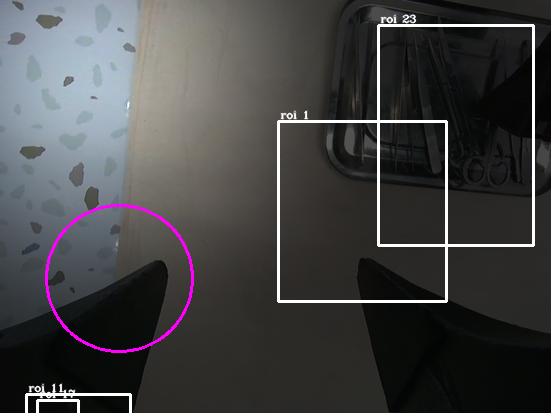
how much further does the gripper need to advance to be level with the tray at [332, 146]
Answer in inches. Around 6.6 in.
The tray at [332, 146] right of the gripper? Yep.
